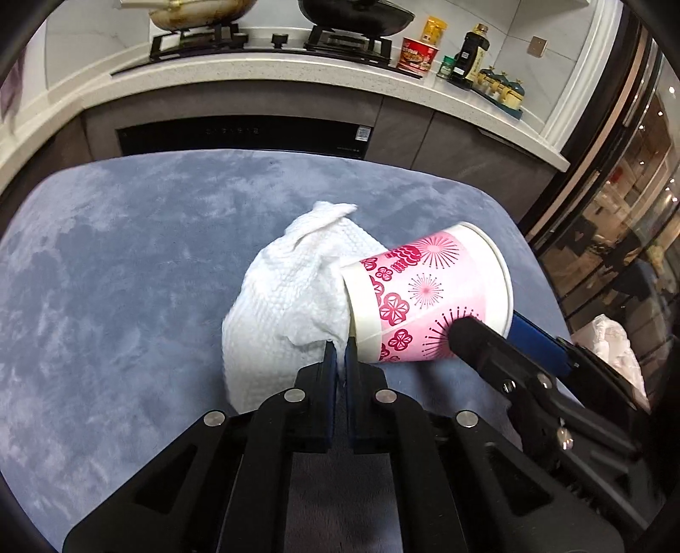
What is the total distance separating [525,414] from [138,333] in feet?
0.62

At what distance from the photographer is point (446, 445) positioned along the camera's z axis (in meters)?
0.06

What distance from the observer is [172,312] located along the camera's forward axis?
0.13m

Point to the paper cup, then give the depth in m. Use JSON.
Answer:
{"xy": [425, 298], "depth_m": 0.113}

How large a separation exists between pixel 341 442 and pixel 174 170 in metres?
0.27

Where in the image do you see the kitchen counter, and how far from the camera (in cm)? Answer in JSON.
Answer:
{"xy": [298, 72], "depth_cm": 35.7}

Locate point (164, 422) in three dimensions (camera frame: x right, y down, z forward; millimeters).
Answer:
(-92, 76, 97)

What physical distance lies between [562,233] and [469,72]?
1.971 feet

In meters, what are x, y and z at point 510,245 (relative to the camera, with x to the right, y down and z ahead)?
(0.198, -0.037, 0.258)

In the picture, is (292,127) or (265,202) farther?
(292,127)

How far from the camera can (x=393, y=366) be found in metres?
0.15

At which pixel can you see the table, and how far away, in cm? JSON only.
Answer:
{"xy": [128, 264], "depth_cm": 14.0}

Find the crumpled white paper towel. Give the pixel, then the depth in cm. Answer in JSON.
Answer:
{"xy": [289, 294], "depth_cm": 11.9}

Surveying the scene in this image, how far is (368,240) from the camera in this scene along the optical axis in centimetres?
16.8

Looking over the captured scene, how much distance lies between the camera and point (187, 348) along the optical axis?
124mm

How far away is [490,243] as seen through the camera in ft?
0.41

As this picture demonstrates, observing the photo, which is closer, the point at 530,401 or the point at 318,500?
the point at 530,401

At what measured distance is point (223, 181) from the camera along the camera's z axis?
0.21 metres

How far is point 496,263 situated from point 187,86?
556 mm

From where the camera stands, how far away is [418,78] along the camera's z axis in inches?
17.89

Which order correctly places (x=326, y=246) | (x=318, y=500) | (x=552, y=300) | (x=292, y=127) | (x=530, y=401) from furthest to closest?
(x=292, y=127) → (x=552, y=300) → (x=326, y=246) → (x=318, y=500) → (x=530, y=401)
